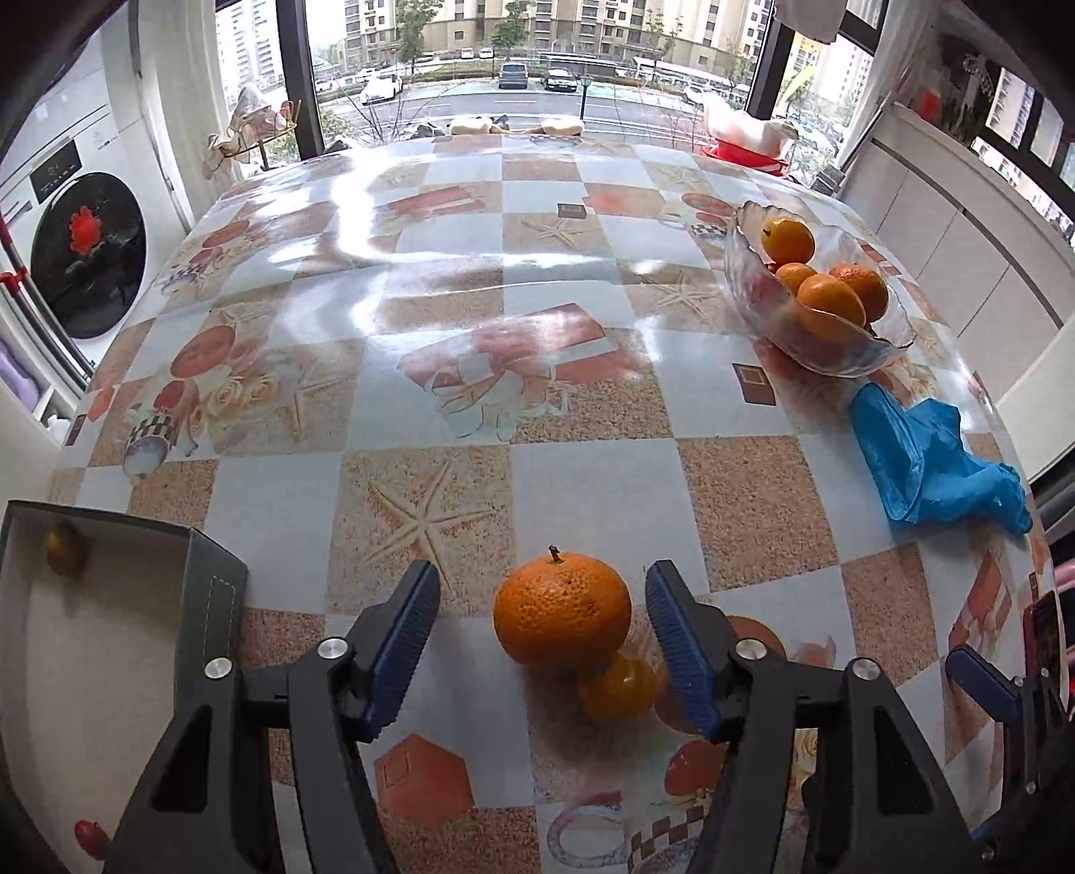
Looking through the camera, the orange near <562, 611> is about 9.6 centimetres away.
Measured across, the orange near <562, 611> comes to 3.5 centimetres.
